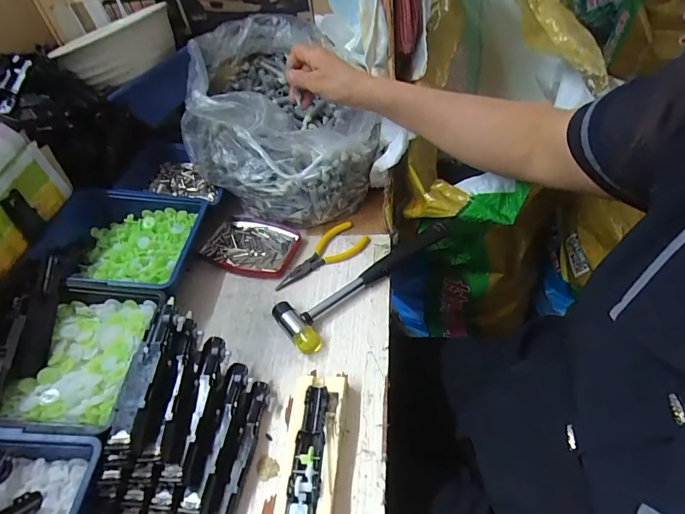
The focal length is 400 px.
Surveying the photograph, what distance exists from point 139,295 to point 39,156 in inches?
7.83

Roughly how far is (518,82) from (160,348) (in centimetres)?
69.4

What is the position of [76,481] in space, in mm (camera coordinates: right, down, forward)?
(-206, 174, 309)

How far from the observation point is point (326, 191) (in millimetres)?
482

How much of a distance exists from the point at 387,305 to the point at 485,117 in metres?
0.222

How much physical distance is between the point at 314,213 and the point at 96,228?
0.915ft

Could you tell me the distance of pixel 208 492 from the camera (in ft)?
1.003

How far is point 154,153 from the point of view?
0.575m

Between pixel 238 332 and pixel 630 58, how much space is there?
5.031ft

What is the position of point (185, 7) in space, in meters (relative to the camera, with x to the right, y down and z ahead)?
(-0.242, -0.386, 0.617)

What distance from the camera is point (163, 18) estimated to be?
1.767 ft

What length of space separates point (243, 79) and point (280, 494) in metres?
0.565

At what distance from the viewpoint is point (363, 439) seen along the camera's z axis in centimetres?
35.0

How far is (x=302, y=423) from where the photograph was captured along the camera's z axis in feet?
1.131

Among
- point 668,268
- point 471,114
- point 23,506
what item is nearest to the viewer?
point 668,268

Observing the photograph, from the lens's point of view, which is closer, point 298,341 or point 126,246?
point 298,341

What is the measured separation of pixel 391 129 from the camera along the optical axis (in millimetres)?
501

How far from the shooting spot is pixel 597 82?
0.474 m

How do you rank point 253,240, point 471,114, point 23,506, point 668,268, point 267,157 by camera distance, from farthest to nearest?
point 253,240
point 267,157
point 471,114
point 23,506
point 668,268

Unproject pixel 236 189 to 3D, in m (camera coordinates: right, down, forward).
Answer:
(-0.135, -0.086, 0.510)

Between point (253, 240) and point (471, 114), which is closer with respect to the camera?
point (471, 114)

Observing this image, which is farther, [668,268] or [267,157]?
[267,157]

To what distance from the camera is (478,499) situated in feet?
1.220
